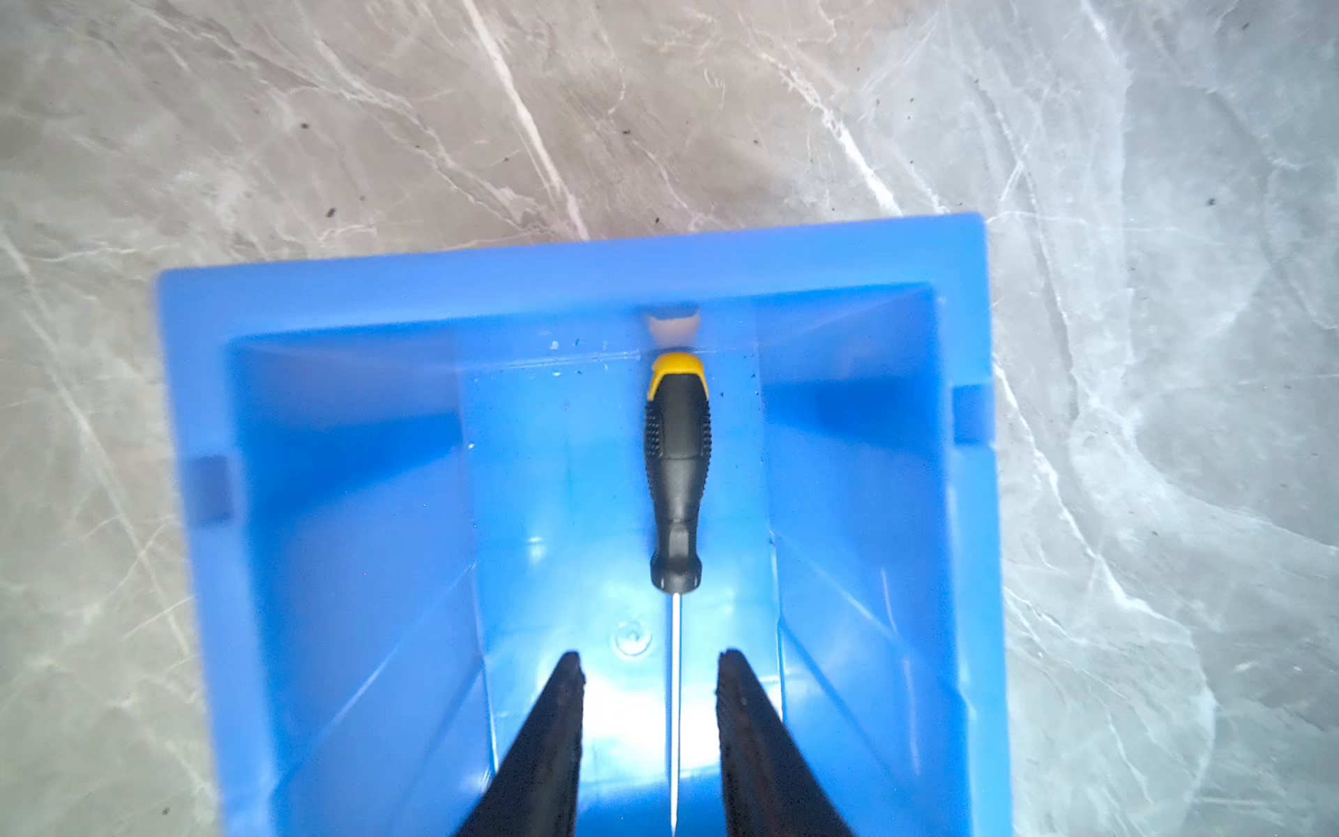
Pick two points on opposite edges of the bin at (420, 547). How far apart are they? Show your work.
True size ≈ 15.0 cm
Edges: (192, 575), (997, 524)
Size in the image = √((997 − 192)² + (575 − 524)²) = 807 px
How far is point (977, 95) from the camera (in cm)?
20.3
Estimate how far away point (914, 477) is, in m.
0.100
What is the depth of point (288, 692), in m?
0.092
